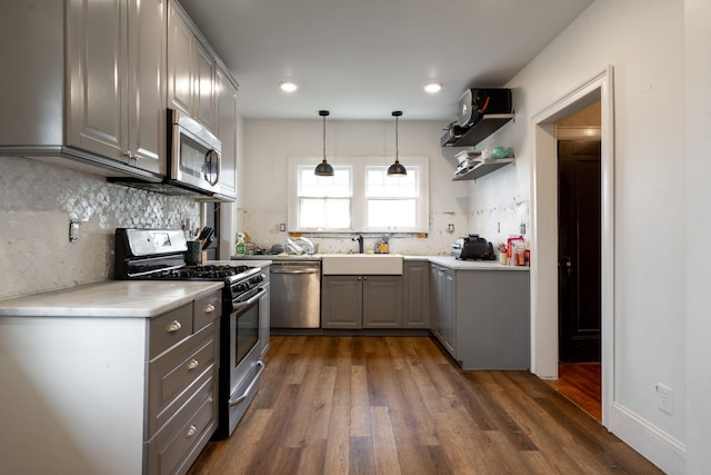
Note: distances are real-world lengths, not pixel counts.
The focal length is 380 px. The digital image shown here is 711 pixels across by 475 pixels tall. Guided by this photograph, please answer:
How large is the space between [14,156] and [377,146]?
3.83 metres

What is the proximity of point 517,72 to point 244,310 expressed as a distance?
10.1ft

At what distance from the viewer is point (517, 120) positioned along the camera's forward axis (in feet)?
11.1

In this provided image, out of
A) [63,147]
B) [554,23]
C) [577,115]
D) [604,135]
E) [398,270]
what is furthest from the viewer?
[398,270]

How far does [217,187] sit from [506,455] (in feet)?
8.01

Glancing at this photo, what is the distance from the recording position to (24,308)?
4.25ft

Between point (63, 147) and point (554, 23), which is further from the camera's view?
point (554, 23)

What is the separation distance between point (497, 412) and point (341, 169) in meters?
3.33

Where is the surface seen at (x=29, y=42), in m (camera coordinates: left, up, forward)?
(1.14, 0.68, 1.31)

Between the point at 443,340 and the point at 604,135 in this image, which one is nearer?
the point at 604,135

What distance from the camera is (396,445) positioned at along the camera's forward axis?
2.01 m

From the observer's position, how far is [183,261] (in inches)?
113

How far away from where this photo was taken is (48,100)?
131 cm

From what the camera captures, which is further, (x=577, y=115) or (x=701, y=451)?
(x=577, y=115)

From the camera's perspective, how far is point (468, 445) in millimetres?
2004

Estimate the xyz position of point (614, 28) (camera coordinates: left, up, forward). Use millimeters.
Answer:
(-1504, 1211, 2176)

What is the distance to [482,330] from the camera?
3.15 m

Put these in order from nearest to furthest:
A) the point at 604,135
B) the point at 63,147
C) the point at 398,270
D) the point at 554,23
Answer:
1. the point at 63,147
2. the point at 604,135
3. the point at 554,23
4. the point at 398,270

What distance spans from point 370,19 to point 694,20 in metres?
1.73

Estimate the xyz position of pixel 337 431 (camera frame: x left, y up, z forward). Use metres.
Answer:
(0.10, -1.11, 2.15)

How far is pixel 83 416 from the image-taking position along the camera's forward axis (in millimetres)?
1311

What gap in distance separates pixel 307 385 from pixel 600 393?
2.12 metres

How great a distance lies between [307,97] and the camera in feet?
12.9
